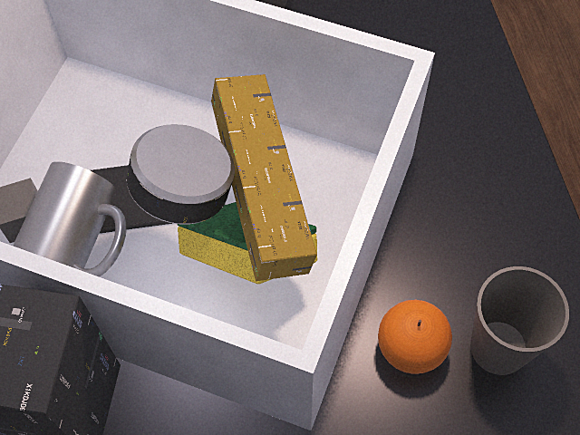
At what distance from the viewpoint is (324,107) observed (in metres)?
0.87

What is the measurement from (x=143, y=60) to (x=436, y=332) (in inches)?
16.04

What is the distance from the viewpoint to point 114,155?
2.998ft

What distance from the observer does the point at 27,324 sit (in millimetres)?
655

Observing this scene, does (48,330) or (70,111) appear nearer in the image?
(48,330)

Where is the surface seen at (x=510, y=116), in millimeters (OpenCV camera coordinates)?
(230, -105, 933)

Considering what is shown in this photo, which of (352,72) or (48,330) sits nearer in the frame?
(48,330)

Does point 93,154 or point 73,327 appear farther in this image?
point 93,154

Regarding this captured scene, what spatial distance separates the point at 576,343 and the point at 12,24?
603mm

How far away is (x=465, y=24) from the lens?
988mm

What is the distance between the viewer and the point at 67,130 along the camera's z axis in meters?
0.93

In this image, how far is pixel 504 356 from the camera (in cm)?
74.4

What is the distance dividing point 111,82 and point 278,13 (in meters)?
0.25

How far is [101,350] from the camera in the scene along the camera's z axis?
0.75 metres

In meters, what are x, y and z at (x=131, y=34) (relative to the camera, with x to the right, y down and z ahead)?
(-0.156, -0.181, 0.885)

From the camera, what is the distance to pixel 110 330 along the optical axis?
0.74 metres

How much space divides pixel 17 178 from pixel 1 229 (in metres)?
0.08
